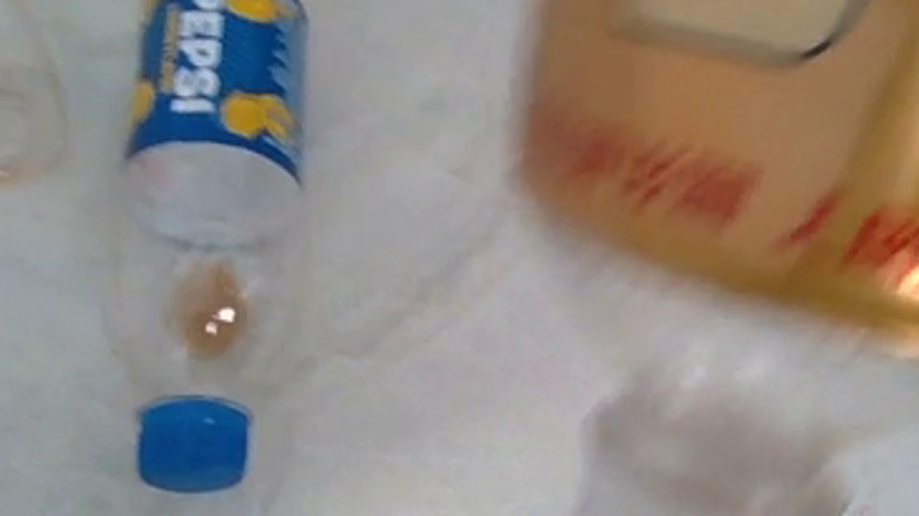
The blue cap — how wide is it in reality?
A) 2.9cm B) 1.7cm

A

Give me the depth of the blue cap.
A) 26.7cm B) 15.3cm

A

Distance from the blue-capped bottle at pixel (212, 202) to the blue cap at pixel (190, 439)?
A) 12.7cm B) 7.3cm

B

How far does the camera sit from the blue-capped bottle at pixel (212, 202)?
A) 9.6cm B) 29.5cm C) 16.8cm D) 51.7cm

B

